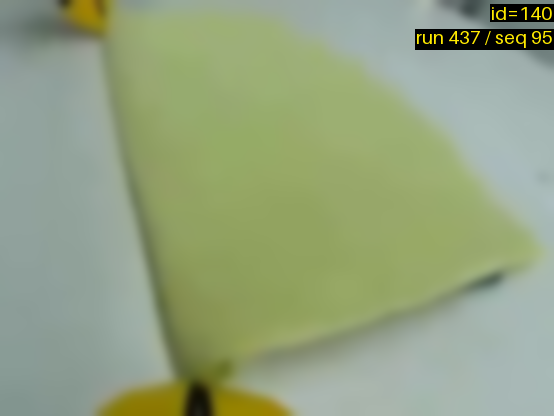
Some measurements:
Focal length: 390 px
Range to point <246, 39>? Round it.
The z-distance from the camera to point <246, 39> is 36 cm.

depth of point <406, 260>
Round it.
Measured from the camera, point <406, 260> is 17 cm away.

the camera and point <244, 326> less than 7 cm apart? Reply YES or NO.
NO

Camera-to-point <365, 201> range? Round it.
Point <365, 201> has a depth from the camera of 20 cm.

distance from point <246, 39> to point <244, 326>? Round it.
Point <244, 326> lies at a distance from point <246, 39> of about 31 cm.

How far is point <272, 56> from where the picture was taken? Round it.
From the viewpoint of this photo, point <272, 56> is 33 cm away.

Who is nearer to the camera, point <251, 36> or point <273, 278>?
Of point <251, 36> and point <273, 278>, the lower depth value goes to point <273, 278>.

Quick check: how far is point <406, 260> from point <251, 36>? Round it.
The segment joining point <406, 260> and point <251, 36> has a length of 30 cm.

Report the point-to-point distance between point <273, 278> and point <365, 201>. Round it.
Point <365, 201> lies at a distance from point <273, 278> of about 7 cm.

